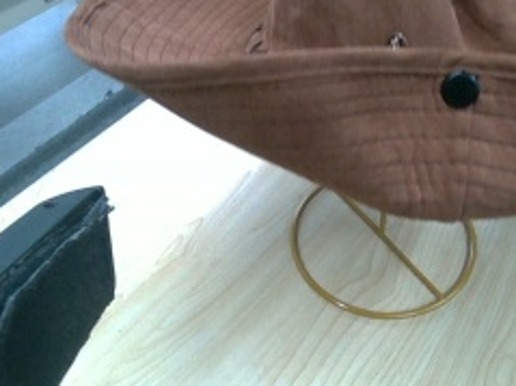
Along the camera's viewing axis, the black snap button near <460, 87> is 6 inches out.
